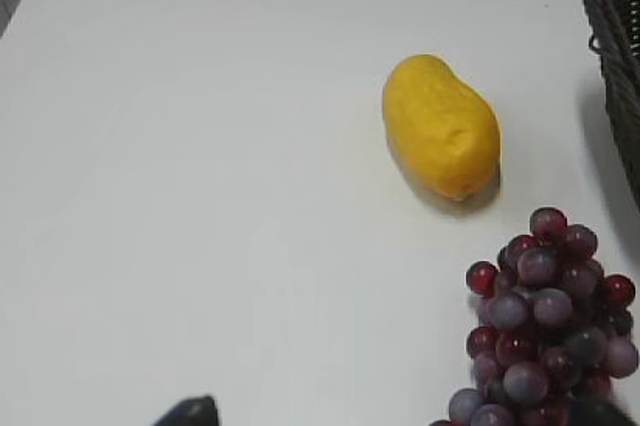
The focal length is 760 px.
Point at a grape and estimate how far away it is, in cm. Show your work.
Pixel: (620, 353)
Edges: (622, 338), (622, 377)
Size in pixels = 377 − 338 = 39 px
Actual size ≈ 1.7 cm
Depth = focal length × actual size / size in pixels = 760 × 1.7 / 39 = 33.1 cm
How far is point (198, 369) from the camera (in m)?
0.400
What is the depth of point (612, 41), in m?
0.420
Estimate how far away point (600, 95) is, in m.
0.535
